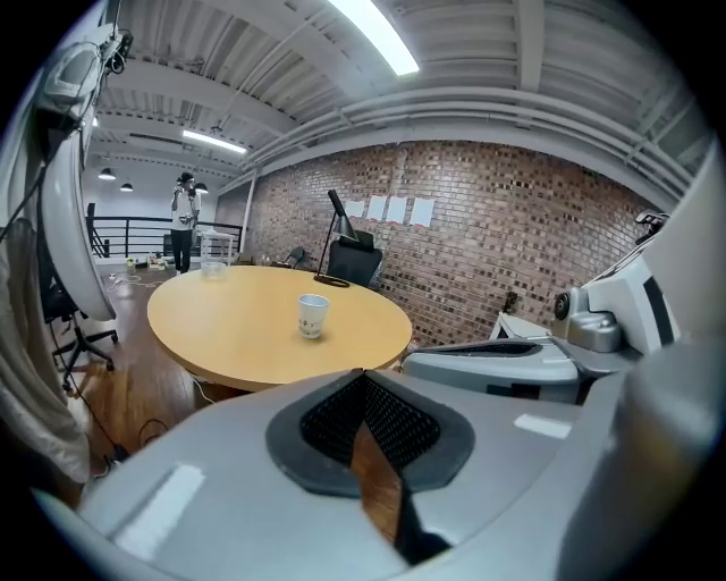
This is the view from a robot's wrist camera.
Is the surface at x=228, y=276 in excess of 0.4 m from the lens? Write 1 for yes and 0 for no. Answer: 1
